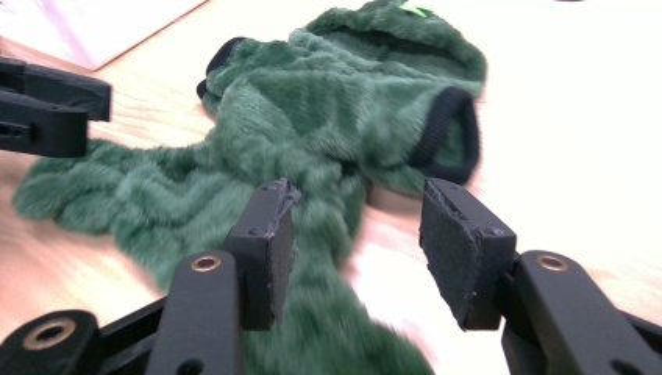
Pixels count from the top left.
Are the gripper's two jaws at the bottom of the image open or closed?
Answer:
The two jaws are open, with a gap between them.
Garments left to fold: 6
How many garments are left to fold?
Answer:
6 garments
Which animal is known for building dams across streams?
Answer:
The beaver
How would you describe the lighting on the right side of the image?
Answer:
Very bright and overexposed
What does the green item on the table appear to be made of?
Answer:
Soft, plush fabric
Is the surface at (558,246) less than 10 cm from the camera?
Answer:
no
